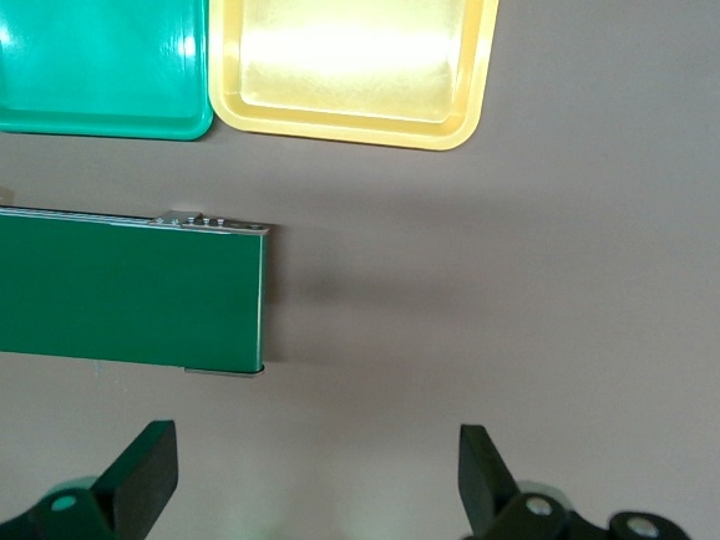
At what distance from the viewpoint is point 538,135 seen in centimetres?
49.7

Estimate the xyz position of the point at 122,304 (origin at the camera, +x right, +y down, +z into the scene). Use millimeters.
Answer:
(-241, 35, 485)

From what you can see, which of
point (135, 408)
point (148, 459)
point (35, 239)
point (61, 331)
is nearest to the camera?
point (148, 459)

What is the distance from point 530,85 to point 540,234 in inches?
6.19

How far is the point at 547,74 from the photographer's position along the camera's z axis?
0.479 metres

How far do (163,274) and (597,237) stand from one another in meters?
0.461

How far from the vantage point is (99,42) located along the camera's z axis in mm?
471

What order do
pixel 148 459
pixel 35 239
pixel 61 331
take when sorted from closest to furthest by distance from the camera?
pixel 148 459
pixel 35 239
pixel 61 331

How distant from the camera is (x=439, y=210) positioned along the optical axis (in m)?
0.523

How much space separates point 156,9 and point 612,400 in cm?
67.0

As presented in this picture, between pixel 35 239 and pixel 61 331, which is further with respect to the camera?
pixel 61 331

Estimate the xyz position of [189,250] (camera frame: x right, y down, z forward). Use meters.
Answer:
(-0.166, -0.019, 0.468)

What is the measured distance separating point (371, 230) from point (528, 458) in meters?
0.361

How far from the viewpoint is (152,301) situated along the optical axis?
0.484 meters

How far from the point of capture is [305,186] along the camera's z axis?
51.6cm

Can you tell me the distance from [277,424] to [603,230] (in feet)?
1.471

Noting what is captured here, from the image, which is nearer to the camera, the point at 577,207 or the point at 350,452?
the point at 577,207

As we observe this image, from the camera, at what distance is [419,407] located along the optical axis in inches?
23.56

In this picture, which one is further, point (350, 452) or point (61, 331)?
point (350, 452)

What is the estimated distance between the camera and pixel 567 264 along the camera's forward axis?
1.772 feet

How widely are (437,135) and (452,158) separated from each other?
0.124 ft

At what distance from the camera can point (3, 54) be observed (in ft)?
1.562

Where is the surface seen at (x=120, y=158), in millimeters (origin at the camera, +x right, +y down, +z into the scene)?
(-257, -120, 508)
